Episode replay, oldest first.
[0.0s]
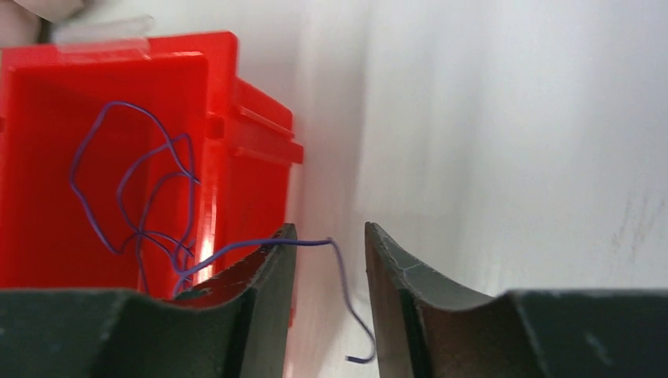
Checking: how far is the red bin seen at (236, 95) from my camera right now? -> The red bin seen at (236, 95) is at a depth of 12.6 centimeters.
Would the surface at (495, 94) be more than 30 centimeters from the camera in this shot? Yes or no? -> No.
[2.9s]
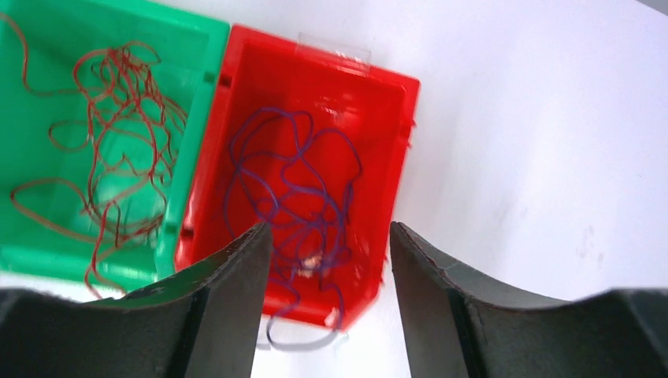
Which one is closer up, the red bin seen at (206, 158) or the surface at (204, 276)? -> For the red bin seen at (206, 158) versus the surface at (204, 276), closer to the camera is the surface at (204, 276).
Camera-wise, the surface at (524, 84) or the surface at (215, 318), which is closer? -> Of the surface at (524, 84) and the surface at (215, 318), nearest the camera position is the surface at (215, 318).
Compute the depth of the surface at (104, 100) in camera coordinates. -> The camera's distance to the surface at (104, 100) comes out to 24.2 centimeters.
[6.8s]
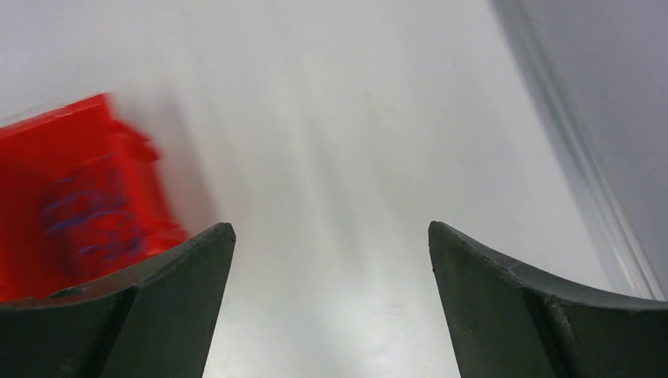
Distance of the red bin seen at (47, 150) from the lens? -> The distance between the lens and the red bin seen at (47, 150) is 29.5 centimeters.
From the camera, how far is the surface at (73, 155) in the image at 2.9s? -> Relative to the camera, the surface at (73, 155) in the image at 2.9s sits at a depth of 24.2 centimeters.
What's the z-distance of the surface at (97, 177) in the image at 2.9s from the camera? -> The camera depth at the surface at (97, 177) in the image at 2.9s is 25.0 centimeters.
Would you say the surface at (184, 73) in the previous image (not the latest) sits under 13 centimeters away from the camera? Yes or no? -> No.
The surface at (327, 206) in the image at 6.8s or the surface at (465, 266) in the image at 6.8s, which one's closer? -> Depth-wise, of the surface at (465, 266) in the image at 6.8s and the surface at (327, 206) in the image at 6.8s, the nearer is the surface at (465, 266) in the image at 6.8s.
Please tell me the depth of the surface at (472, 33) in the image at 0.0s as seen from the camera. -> The camera sees the surface at (472, 33) in the image at 0.0s at a depth of 16.8 centimeters.
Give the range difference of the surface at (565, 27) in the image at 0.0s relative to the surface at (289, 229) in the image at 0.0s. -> Compared with the surface at (289, 229) in the image at 0.0s, the surface at (565, 27) in the image at 0.0s is farther from the lens by 2.4 centimeters.
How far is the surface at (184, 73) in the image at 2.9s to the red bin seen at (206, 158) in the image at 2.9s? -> Measured in 3D, the distance from the surface at (184, 73) in the image at 2.9s to the red bin seen at (206, 158) in the image at 2.9s is 9.4 centimeters.
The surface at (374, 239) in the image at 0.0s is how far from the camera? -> The photo places the surface at (374, 239) in the image at 0.0s at a depth of 11.9 centimeters.
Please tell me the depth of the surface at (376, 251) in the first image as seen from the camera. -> As far as I can tell, the surface at (376, 251) in the first image is 10.9 centimeters from the camera.
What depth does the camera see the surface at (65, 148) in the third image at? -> In camera coordinates, the surface at (65, 148) in the third image has a depth of 30.4 centimeters.
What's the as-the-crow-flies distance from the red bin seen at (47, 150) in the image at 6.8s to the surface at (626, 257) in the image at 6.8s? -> The red bin seen at (47, 150) in the image at 6.8s and the surface at (626, 257) in the image at 6.8s are 57.6 centimeters apart.
